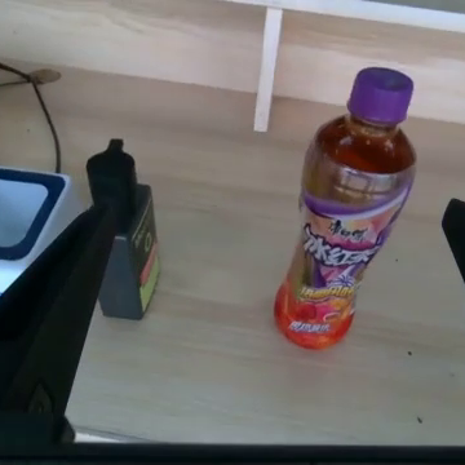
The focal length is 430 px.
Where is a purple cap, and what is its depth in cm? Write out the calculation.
Position in the image: (384, 85)
Endpoints: (353, 87), (408, 103)
Apparent size = sqrt((408 - 353)^2 + (103 - 87)^2) = 57 px
Actual size: about 2.7 cm
Distance from the camera = focal length * actual size / apparent size = 430 * 2.7 / 57 = 20.4 cm
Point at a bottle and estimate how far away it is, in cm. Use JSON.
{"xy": [358, 172], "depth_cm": 21.5}
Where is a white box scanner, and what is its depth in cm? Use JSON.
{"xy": [10, 208], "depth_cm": 35.1}
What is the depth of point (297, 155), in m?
0.534
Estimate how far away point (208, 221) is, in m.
0.447
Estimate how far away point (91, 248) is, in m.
0.102
